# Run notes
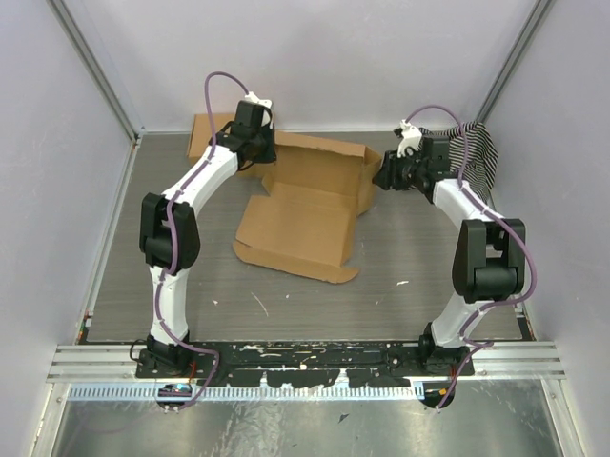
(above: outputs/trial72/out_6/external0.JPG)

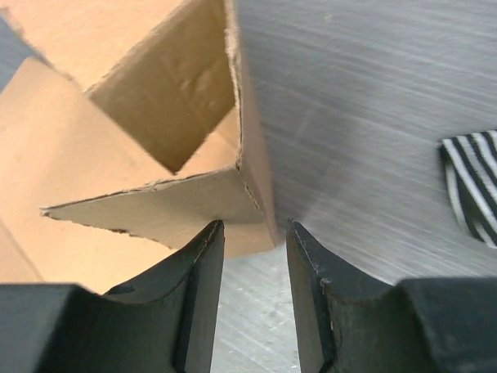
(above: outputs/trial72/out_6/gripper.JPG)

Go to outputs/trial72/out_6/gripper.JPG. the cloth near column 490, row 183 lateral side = right
